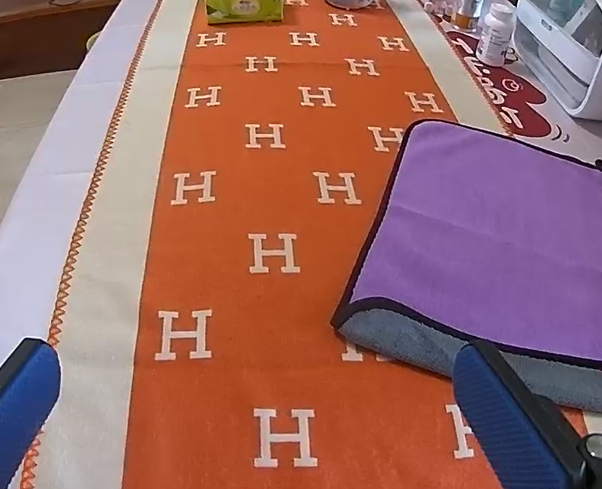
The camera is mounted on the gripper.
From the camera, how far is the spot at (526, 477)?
Roughly 7.9 centimeters.
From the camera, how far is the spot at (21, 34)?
Roughly 180.2 centimeters.
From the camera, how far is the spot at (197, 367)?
Roughly 35.9 centimeters.
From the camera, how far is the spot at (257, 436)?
Roughly 32.6 centimeters.
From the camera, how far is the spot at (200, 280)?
Roughly 41.1 centimeters.
